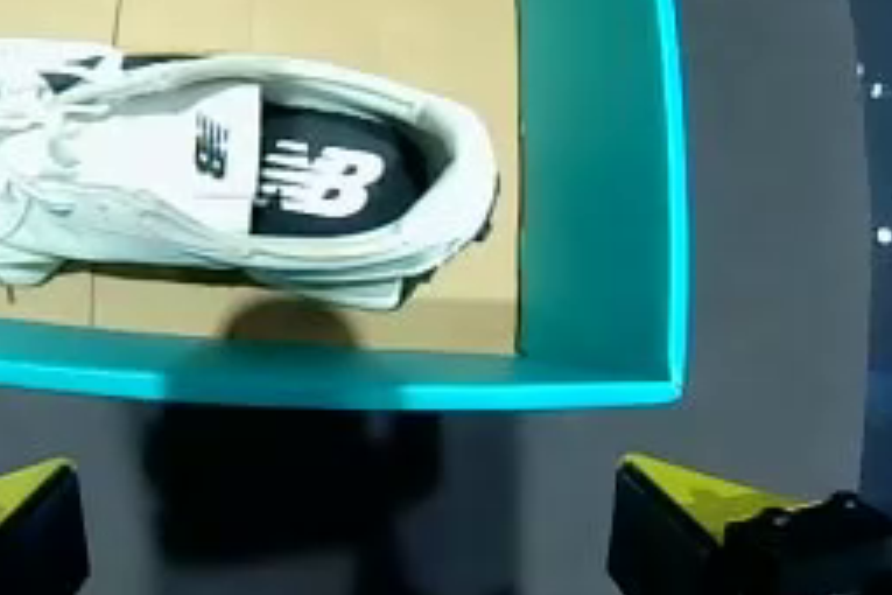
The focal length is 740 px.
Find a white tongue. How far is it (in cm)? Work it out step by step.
Position in the image: (187, 145)
Edge pixels: (78, 159), (257, 159)
Size in pixels = 257 − 78 = 179 px
True size ≈ 6.4 cm
Depth = focal length × true size / size in pixels = 740 × 6.4 / 179 = 26.5 cm
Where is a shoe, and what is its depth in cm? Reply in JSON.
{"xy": [8, 162], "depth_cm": 24.5}
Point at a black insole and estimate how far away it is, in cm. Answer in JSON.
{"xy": [344, 173], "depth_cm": 30.6}
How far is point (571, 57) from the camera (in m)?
0.319
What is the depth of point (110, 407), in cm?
33.5
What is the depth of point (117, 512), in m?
0.328
